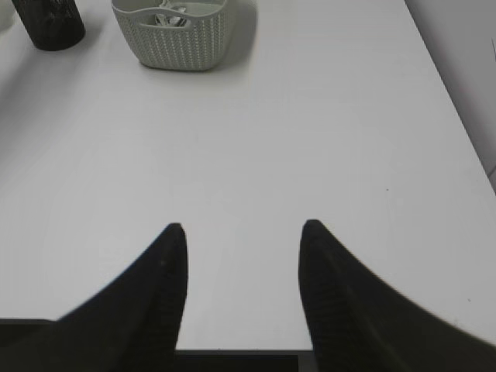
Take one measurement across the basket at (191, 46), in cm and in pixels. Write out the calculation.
Real span: about 13.8 cm
Opposite edges: (124, 35), (230, 35)
Span in pixels = 230 - 124 = 106 px
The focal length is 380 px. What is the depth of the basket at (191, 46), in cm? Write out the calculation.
Depth = focal length * real span / span in pixels = 380 * 13.8 / 106 = 49.5 cm
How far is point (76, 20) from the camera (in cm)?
56.3
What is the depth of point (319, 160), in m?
0.426
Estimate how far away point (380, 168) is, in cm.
41.8
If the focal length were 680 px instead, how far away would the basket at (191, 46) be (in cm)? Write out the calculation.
Depth = focal length * real span / span in pixels = 680 * 13.8 / 106 = 88.5 cm
